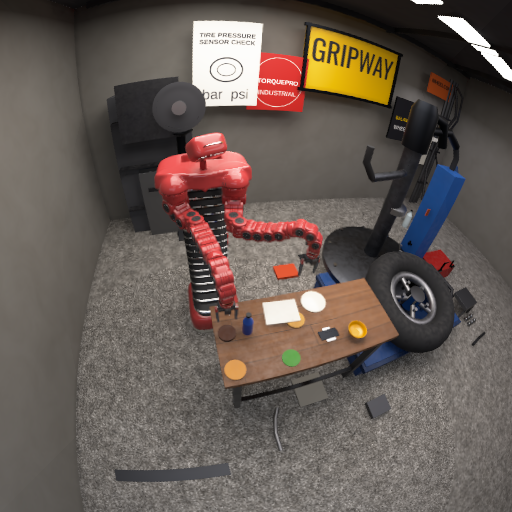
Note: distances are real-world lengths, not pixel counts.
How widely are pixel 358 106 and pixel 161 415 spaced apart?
4.34 meters

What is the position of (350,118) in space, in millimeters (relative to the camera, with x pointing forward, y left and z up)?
(3050, -1397, 2033)

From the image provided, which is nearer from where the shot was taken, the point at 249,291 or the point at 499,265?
the point at 249,291

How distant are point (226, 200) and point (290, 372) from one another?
993 mm

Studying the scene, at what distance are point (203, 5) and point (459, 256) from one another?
5.20 metres

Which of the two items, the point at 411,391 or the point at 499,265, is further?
the point at 499,265

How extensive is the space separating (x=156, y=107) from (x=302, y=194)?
2624mm

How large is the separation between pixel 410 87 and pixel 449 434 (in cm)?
468.0

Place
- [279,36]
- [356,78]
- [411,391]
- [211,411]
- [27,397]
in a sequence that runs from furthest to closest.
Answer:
1. [356,78]
2. [279,36]
3. [411,391]
4. [211,411]
5. [27,397]

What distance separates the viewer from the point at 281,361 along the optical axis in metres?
1.20

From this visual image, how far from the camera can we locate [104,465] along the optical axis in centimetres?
112.9

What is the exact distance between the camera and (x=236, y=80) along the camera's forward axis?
2.18 meters

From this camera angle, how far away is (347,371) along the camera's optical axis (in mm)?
1794

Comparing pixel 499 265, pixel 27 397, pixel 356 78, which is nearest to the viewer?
pixel 27 397

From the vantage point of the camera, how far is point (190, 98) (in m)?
1.93

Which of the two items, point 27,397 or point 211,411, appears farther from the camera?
point 211,411

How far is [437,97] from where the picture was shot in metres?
2.90

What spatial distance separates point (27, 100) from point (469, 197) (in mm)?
6541

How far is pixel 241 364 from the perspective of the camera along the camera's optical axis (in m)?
1.16

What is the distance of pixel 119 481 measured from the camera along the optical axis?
106.6cm

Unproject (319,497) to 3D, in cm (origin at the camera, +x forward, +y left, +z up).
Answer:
(112.6, -46.4, -176.5)

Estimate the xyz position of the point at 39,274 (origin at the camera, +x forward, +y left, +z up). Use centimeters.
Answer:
(138.3, 168.7, -14.4)

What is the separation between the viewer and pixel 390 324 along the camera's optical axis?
1.38m
